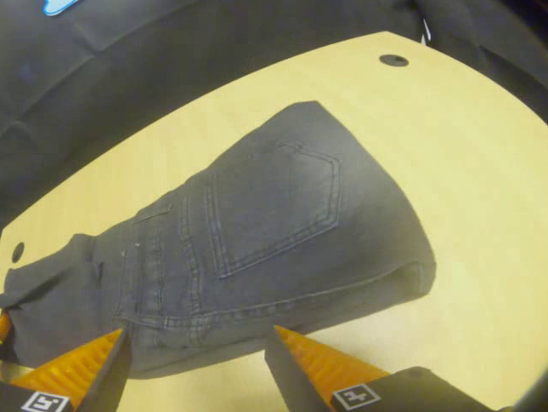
Between the surface at x=405, y=348 and the surface at x=114, y=222, the one lying at greater depth is the surface at x=114, y=222.
The distance from the camera to the surface at x=320, y=311 comes out to 6.7 in.
The surface at x=255, y=289 appears at a camera distance of 7.3 in.
